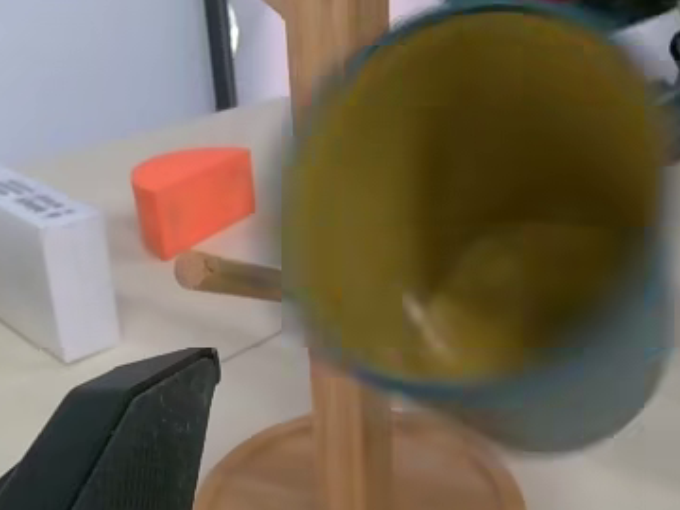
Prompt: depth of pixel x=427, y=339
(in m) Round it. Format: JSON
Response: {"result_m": 0.17}

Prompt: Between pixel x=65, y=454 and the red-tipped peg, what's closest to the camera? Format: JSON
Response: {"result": null}

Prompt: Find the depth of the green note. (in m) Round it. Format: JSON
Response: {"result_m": null}

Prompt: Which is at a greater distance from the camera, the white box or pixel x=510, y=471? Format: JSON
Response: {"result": "white box"}

